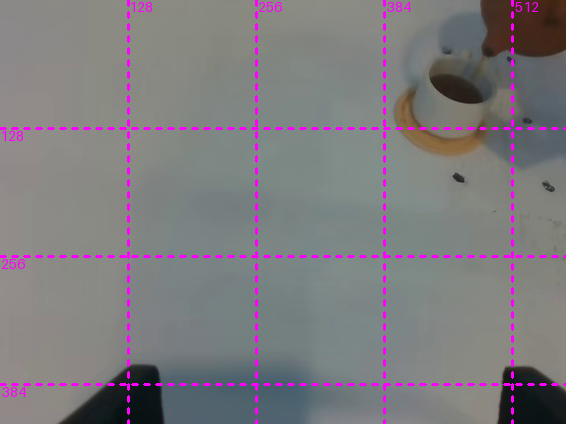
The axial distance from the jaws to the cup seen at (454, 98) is 30.0 centimetres.
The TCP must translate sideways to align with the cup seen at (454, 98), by 11.0 centimetres right.
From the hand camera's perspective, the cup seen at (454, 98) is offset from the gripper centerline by 2.7 centimetres up.
